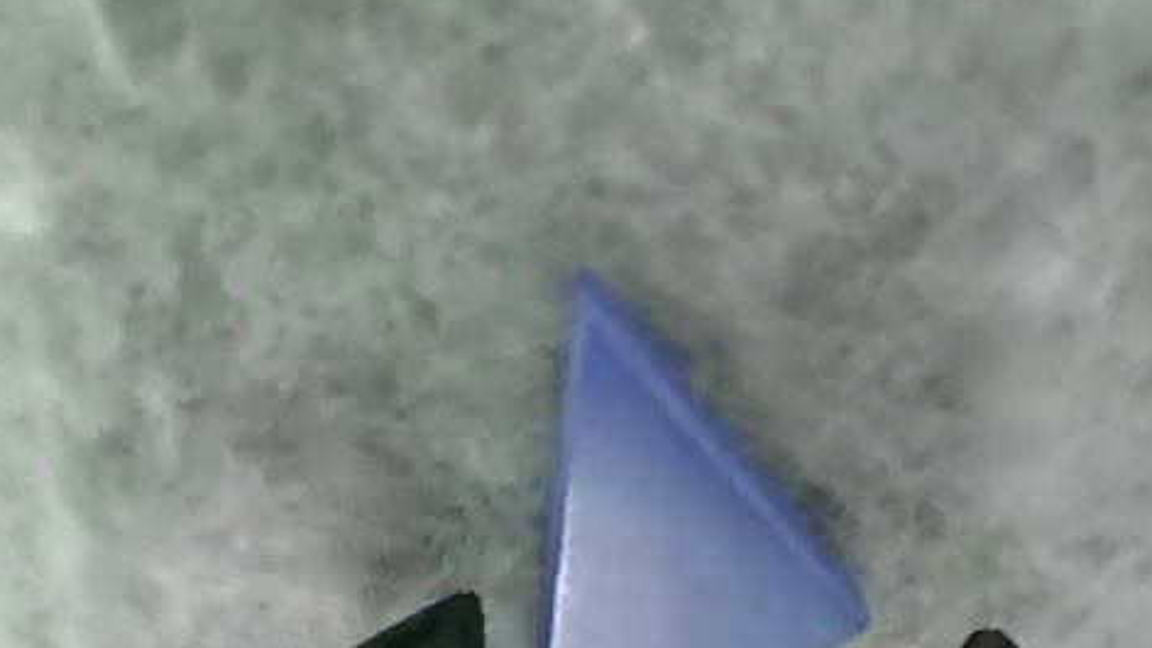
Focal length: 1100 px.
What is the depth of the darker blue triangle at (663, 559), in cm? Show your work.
Actual size ~ 3.3 cm
Edges: (546, 548), (853, 577)
Apparent size = sqrt((853 - 546)**2 + (577 - 548)**2) = 308 px
Depth = focal length * actual size / apparent size = 1100 * 3.3 / 308 = 11.8 cm
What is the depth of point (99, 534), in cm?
12.2
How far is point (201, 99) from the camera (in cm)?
9.9
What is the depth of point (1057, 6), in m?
0.094
